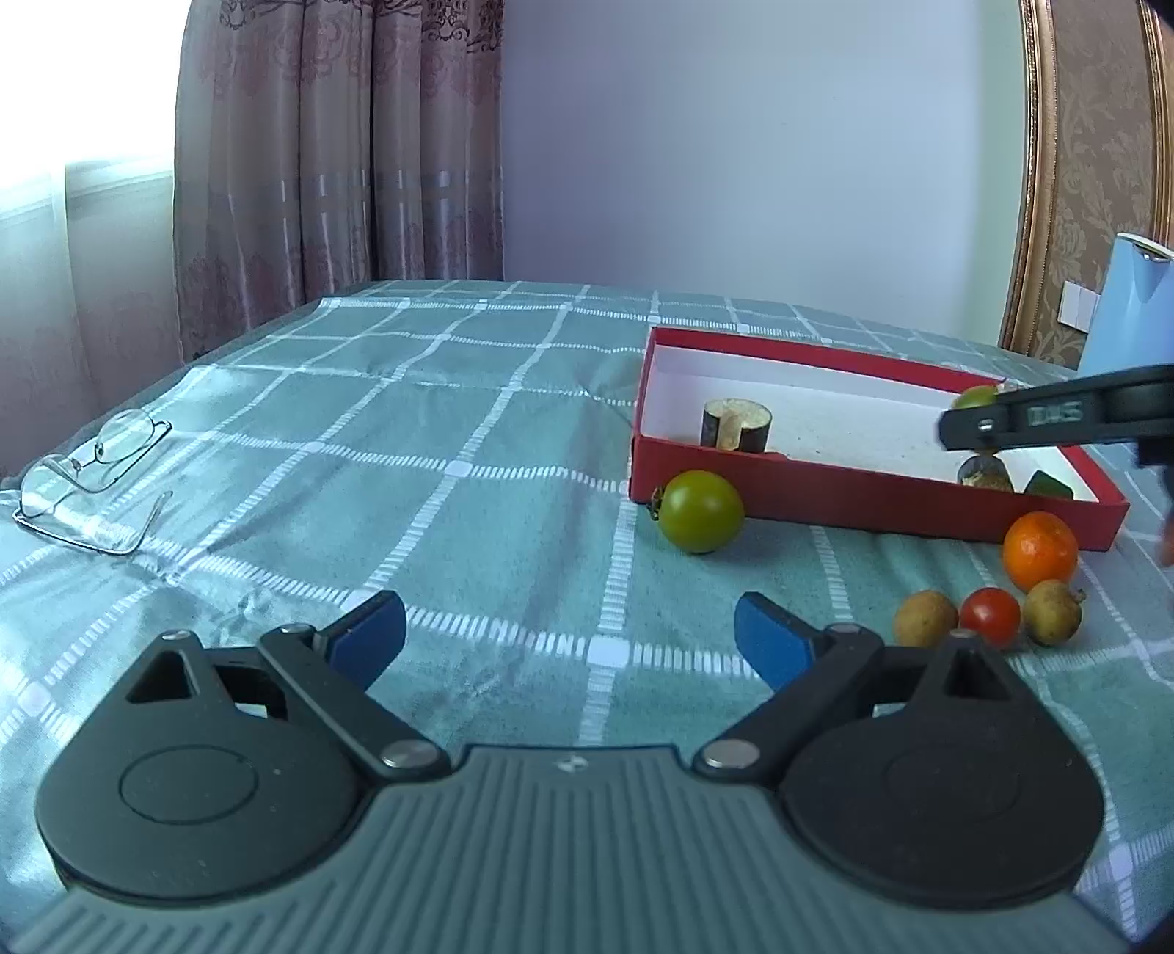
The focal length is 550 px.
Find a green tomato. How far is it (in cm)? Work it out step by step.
Position in the image: (698, 511)
Edge pixels: (670, 481), (728, 541)
Apparent size = sqrt((728 - 670)^2 + (541 - 481)^2) = 83 px
Real size ≈ 3.4 cm
Depth = focal length * real size / apparent size = 550 * 3.4 / 83 = 22.5 cm
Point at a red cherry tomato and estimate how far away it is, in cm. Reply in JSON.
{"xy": [988, 610], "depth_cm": 16.2}
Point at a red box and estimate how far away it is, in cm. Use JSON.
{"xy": [858, 412], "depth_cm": 35.5}
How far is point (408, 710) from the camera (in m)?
0.147
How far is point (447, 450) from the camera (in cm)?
29.1
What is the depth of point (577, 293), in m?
0.651
